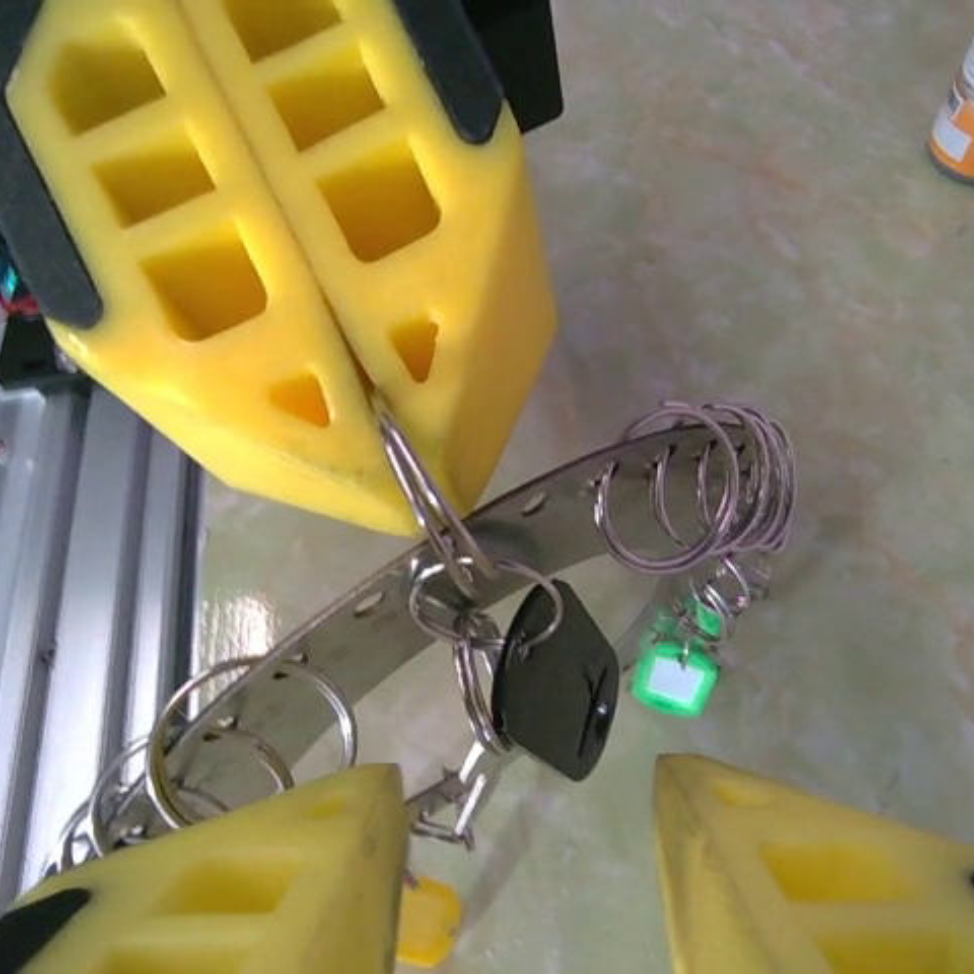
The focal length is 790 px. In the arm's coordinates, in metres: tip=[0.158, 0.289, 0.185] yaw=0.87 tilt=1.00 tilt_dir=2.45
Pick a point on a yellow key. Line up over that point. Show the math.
Yellow key: pixel (425, 918)
Spot straight below the gripper: (539, 915)
Error right in the image ≈ -0.032 m
Error up in the image ≈ -0.001 m
Image right, in the arm's axes = (cos(yaw), sin(yaw)) = (cos(0.87), sin(0.87)) = (0.645, 0.764)
Image up, in the arm's axes = (-sin(yaw), cos(yaw)) = (-0.764, 0.645)
Move = error right · image right + error up · image up = -0.032 · (0.645, 0.764) + (-0.001) · (-0.764, 0.645) = (-0.020, -0.025) m
Target = tip + move = (0.158, 0.289) + (-0.020, -0.025) = (0.138, 0.264) m
Distance to move = √((-0.020)² + (-0.025)²) = 0.032 m
Already lined up (within 0.02 m)? 0.032 ≥ 0.02, so no
